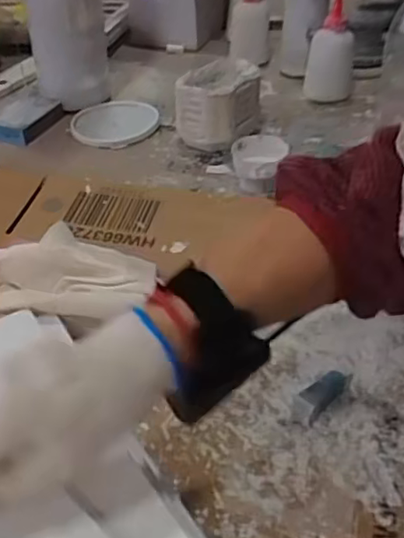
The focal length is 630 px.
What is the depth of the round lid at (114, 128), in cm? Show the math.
Edges: (70, 124), (159, 124)
Actual size ~ 12.7 cm
Apparent size = 159 - 70 = 89 px
Distance from the camera = focal length * actual size / apparent size = 630 * 12.7 / 89 = 89.9 cm
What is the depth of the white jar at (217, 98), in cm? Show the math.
Edges: (219, 58), (218, 151)
Actual size ~ 12.1 cm
Apparent size = sqrt((219 - 218)**2 + (151 - 58)**2) = 93 px
Distance from the camera = focal length * actual size / apparent size = 630 * 12.1 / 93 = 82.0 cm
